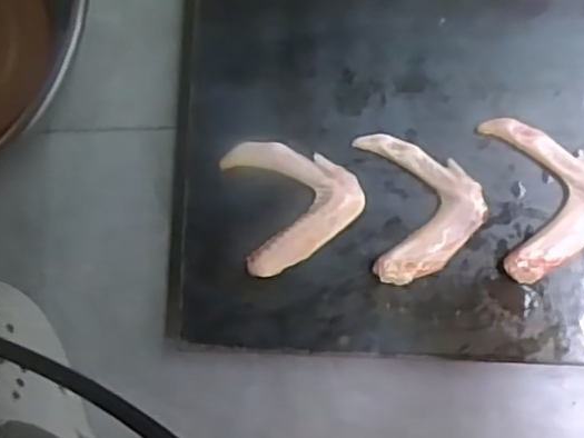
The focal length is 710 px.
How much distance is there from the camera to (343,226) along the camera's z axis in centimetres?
53.2

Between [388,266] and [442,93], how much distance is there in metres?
0.144

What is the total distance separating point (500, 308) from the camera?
20.54 inches

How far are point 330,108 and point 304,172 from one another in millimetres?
56

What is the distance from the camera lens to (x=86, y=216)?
0.626 metres

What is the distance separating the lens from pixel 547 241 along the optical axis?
512 millimetres

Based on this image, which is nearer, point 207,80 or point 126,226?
point 207,80

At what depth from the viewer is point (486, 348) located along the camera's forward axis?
20.37 inches

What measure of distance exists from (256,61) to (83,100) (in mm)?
172

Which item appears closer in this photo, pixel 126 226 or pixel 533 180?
pixel 533 180

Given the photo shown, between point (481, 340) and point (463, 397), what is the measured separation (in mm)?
83

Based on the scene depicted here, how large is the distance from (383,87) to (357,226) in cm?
11.1

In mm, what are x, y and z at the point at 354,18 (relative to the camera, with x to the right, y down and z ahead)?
(49, -157, 552)

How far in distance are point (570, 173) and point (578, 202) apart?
2.2cm

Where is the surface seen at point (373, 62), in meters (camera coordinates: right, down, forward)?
(0.064, -0.122, 0.551)

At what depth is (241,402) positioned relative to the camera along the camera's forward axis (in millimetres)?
575

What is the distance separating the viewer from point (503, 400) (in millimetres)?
575

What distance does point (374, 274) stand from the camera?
0.529 meters

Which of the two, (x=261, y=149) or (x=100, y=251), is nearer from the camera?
(x=261, y=149)

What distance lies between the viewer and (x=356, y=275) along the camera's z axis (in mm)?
533

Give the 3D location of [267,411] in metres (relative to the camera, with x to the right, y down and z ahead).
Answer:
(-0.020, 0.158, 0.577)
